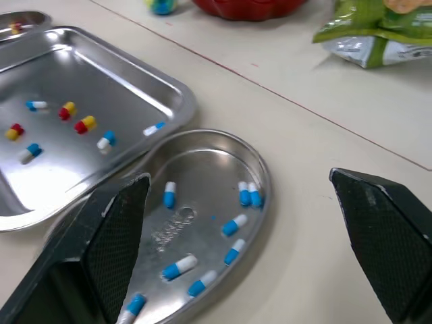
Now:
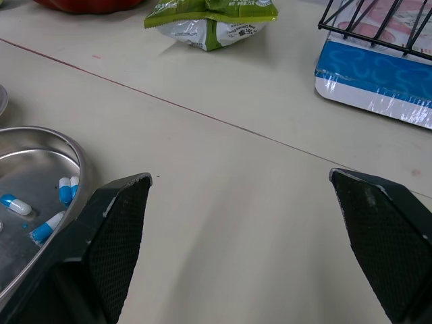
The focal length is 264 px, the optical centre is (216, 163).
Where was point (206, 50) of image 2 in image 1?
[365, 67]
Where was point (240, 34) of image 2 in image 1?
[414, 55]
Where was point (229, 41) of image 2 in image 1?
[396, 61]
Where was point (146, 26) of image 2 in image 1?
[313, 41]
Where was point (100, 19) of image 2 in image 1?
[253, 26]
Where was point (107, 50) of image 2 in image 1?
[264, 59]
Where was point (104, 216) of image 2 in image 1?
on the gripper
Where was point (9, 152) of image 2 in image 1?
[193, 149]
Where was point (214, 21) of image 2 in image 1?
[386, 39]
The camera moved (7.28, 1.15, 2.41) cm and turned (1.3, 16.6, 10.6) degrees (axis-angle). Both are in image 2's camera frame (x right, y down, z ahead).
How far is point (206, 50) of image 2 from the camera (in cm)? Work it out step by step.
In image 1: (365, 67)
Lens distortion: small
Corrected for the turn = (365, 67) rotated by (-1.3, -16.6, -10.6) degrees = (259, 66)
Parallax in x = 259 - 206 = 53 px
Pixels from centre = 259 - 216 = 43 px
Depth = (focal length * move right - pixels from centre * move ahead) / parallax = (264 * 7.28 - 43 * 2.41) / 53 = (1921.92 - 103.63) / 53 = 1818.29 / 53 = 34.3 cm
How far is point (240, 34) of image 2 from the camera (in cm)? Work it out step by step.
In image 1: (414, 55)
Lens distortion: too large to triangulate
Estimated depth ≈ 30.8 cm
